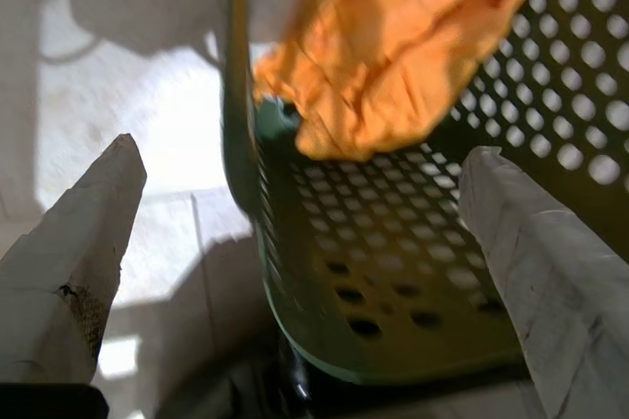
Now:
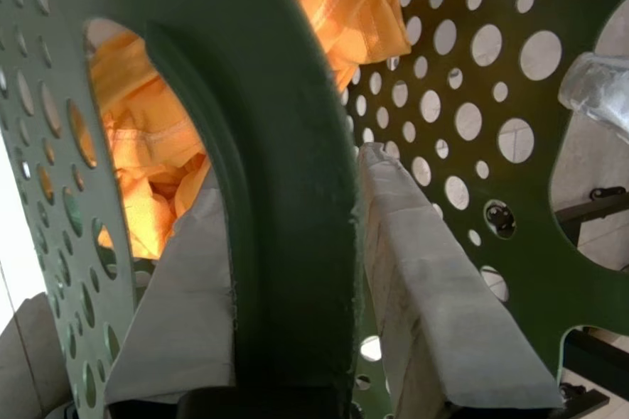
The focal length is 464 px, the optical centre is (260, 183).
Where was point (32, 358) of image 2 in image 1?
[213, 300]
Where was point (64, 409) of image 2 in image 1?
[236, 357]
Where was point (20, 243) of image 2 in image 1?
[215, 182]
